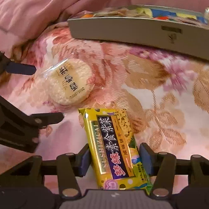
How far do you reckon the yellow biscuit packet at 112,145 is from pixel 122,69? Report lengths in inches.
Approx. 4.0 in.
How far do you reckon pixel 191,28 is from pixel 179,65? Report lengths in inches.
Approx. 1.8 in.
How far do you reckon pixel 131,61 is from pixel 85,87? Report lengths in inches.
Approx. 2.7 in.
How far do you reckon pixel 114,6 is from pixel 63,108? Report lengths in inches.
Approx. 13.2 in.
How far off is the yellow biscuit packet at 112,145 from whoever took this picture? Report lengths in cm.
Approx. 12.6 cm.
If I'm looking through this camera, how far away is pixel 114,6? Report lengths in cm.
Approx. 37.3 cm.
